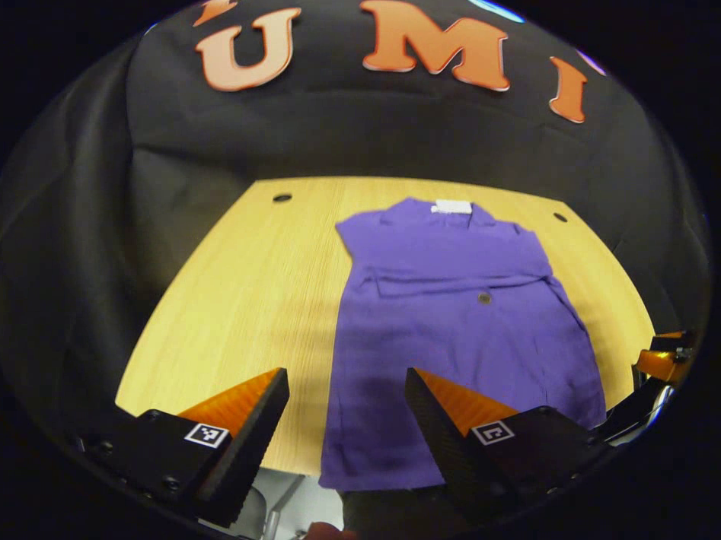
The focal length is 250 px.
i need the depth for the black cloth wall at (314, 133)
=> 56.6 cm
Tell me the distance between the camera and the purple shirt at (458, 323).
=> 30.8 cm
What's the distance from my viewpoint to the spot at pixel (464, 439)?
=> 6.4 cm
How far away does the spot at pixel (495, 243) sit from the point where this was shot?
=> 44.9 cm
Camera distance of the small button at (483, 298)?
=> 33.9 cm
Along the viewing direction, how far away is the small white tag at (453, 208)?
=> 57.0 cm
